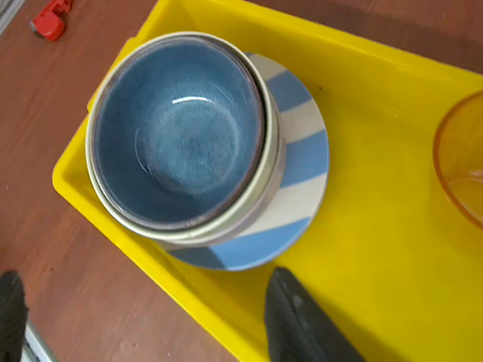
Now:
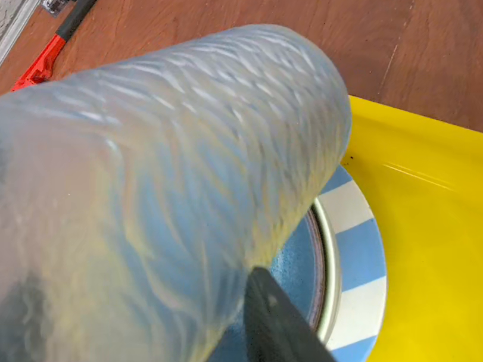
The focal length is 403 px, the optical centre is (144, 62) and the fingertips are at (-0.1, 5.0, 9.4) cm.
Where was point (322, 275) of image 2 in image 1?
[259, 147]
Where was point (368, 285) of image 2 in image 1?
[309, 181]
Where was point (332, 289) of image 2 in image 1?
[266, 164]
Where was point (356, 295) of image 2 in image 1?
[296, 188]
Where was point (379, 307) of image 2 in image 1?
[316, 198]
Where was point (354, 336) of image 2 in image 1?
[290, 216]
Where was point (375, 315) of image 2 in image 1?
[312, 203]
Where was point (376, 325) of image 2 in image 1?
[312, 210]
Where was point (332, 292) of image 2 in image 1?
[265, 166]
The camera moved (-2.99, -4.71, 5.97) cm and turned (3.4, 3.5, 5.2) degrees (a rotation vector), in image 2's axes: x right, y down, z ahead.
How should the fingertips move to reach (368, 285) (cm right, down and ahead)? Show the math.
In image 1: (309, 181)
Lens distortion: small
Corrected for the turn = (309, 181) rotated by (-3.4, -3.5, -5.2) degrees = (295, 190)
Disparity in y = 190 - 285 = -95 px
Pixels from centre = 190 - 62 = 128 px
Depth = (focal length * move down - pixels from centre * move ahead) / disparity = (403 * (-4.71) - 128 * 5.97) / (-95) = (-1898.13 - 764.16) / (-95) = -2662.29 / (-95) = 28.0 cm
Right of the camera ≈ 15.8 cm
Down from the camera ≈ 14.6 cm
Offset = (right, down, depth) - fingertips = (15.8, 14.6, 28.0) - (-0.1, 5.0, 9.4) = (15.9, 9.6, 18.6) cm
Between the fingers? no
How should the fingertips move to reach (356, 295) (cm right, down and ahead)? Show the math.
In image 1: (296, 188)
Lens distortion: small
Corrected for the turn = (296, 188) rotated by (-3.4, -3.5, -5.2) degrees = (283, 198)
Disparity in y = 198 - 295 = -97 px
Pixels from centre = 198 - 62 = 136 px
Depth = (focal length * move down - pixels from centre * move ahead) / disparity = (403 * (-4.71) - 136 * 5.97) / (-97) = (-1898.13 - 811.92) / (-97) = -2710.05 / (-97) = 27.9 cm
Right of the camera ≈ 14.8 cm
Down from the camera ≈ 15.2 cm
Offset = (right, down, depth) - fingertips = (14.8, 15.2, 27.9) - (-0.1, 5.0, 9.4) = (14.9, 10.2, 18.5) cm
Between the fingers? no
